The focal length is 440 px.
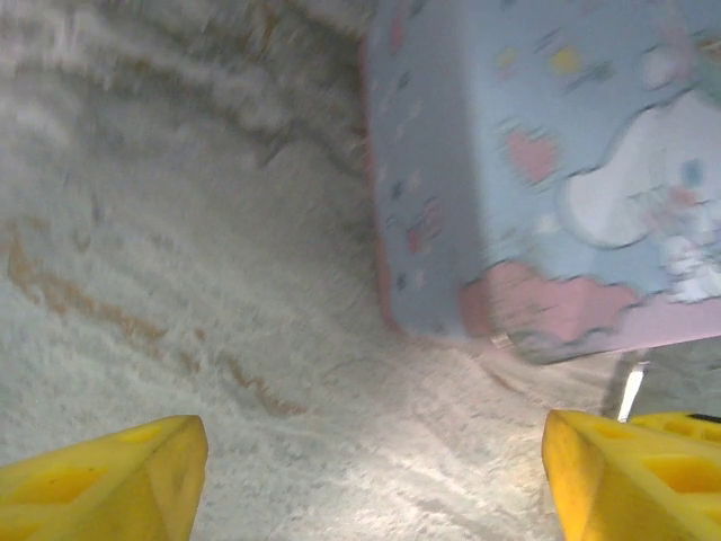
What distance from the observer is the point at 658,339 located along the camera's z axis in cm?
11.3

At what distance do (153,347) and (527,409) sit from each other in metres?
0.15

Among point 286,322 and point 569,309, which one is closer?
point 569,309

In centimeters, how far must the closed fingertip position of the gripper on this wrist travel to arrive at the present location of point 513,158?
7.2

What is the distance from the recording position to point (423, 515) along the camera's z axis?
0.17m

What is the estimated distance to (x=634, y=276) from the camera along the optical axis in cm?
11.2

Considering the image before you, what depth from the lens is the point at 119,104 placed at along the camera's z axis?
147mm

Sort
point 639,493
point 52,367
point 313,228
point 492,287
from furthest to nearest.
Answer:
point 313,228 > point 52,367 > point 492,287 > point 639,493

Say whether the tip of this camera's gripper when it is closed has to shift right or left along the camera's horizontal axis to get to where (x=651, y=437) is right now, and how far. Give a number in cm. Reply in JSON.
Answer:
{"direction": "right", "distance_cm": 4.9}

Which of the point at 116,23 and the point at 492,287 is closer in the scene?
the point at 492,287

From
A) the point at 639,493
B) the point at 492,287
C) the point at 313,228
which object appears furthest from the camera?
the point at 313,228

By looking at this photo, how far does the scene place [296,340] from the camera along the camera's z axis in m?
0.16

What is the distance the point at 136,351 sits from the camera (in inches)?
5.64

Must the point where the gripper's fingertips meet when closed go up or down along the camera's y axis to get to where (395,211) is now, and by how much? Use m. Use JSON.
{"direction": "up", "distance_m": 0.055}

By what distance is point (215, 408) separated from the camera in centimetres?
15.0

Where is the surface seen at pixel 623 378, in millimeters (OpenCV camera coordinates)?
(128, 52, 212)

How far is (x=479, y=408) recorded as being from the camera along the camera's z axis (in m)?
0.18

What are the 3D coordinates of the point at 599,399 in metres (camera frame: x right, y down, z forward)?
(0.114, 0.061, 0.206)

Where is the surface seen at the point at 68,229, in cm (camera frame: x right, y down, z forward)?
(-9.2, -1.3, 13.9)

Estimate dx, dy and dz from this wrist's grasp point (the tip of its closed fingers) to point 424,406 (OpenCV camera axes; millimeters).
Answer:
(24, 19, 83)

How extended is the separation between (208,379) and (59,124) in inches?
3.78

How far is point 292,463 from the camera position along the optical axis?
0.515 feet

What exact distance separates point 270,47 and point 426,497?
7.22 inches

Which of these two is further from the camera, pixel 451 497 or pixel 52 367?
pixel 451 497

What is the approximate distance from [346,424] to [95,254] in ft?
0.34

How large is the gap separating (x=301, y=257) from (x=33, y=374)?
0.09 metres

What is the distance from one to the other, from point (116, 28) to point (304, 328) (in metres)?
0.12
